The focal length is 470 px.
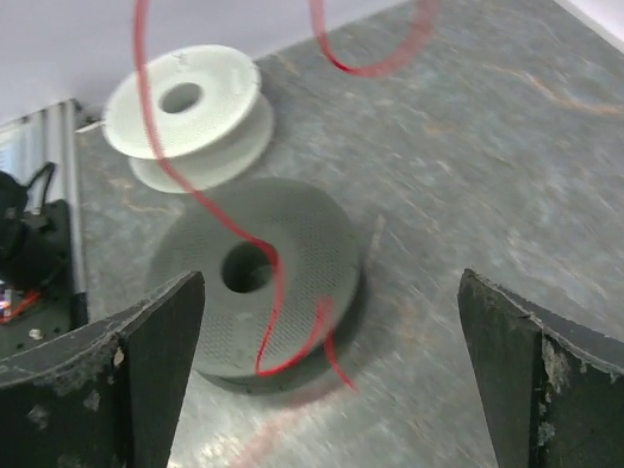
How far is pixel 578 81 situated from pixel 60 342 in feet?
2.045

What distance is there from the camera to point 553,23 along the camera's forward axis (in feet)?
1.999

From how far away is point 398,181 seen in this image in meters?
0.522

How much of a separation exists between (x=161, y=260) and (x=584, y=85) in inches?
20.58

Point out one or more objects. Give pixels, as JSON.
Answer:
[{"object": "red wire", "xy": [241, 232]}]

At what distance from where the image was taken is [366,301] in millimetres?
453

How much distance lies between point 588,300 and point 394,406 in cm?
20.0

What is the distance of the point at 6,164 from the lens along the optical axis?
67.7cm

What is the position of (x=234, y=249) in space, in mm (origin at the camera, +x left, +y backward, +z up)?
(73, -442, -14)

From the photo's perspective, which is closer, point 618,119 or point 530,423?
point 530,423

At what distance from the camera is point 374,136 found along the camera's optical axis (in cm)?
56.6

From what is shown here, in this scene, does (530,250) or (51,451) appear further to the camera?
(530,250)

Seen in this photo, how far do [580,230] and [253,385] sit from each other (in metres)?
0.346

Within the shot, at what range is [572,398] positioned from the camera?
78 millimetres

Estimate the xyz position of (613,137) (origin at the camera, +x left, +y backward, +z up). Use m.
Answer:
(-0.334, -0.493, 0.107)

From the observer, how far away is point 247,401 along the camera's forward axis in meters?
0.427

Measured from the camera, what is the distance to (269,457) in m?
0.397
